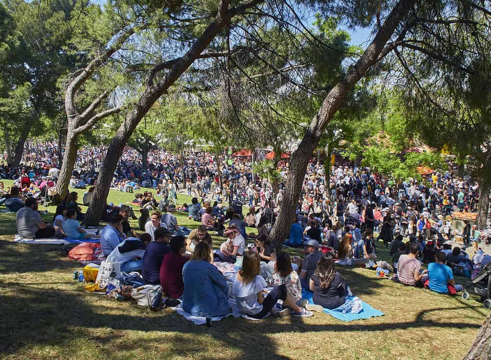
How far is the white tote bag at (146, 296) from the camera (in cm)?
480.9
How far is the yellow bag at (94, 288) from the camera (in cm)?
511.7
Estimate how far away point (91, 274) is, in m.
5.410
